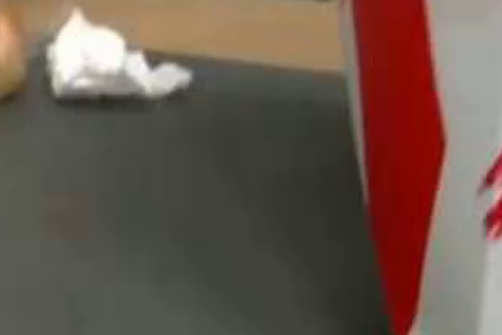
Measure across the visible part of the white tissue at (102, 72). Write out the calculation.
Real size: about 7.9 cm
Edge pixels: (50, 44), (149, 98)
Size in pixels = sqrt((149 - 50)^2 + (98 - 44)^2) = 113 px
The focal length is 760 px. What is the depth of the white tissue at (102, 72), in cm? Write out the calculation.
Depth = focal length * real size / size in pixels = 760 * 7.9 / 113 = 53.1 cm
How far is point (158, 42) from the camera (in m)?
0.692
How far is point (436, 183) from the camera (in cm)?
23.3
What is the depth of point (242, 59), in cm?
65.3
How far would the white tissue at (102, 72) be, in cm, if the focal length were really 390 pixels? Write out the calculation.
Depth = focal length * real size / size in pixels = 390 * 7.9 / 113 = 27.3 cm
